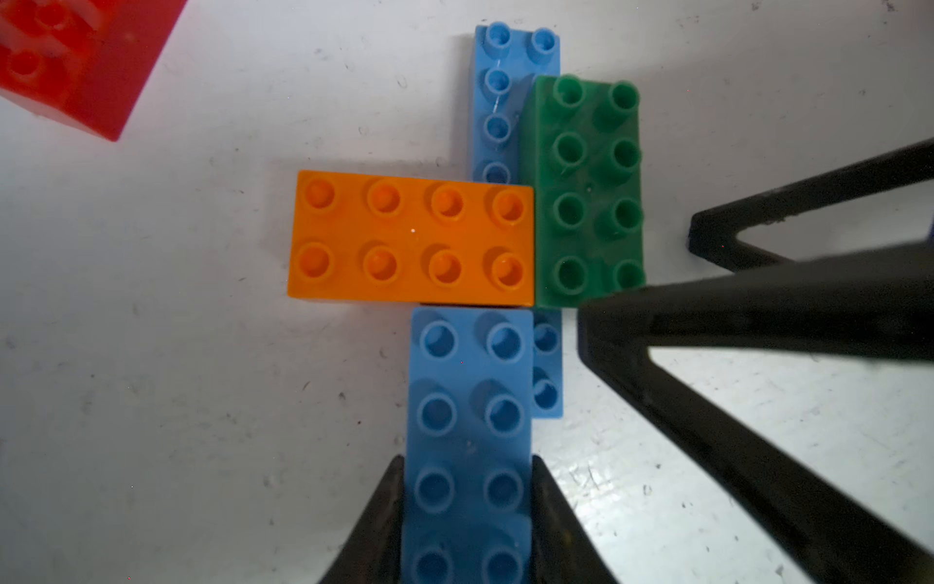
After a 180-degree roll of the camera about its lens axis, is the orange brick located at column 408, row 237 pictured to the left or right of the dark green brick located at column 589, row 191?
Right
Were the wrist camera rolled upside down about its lens axis, would the orange brick located at column 408, row 237 show up to the right or left of the dark green brick located at column 589, row 191?
Right
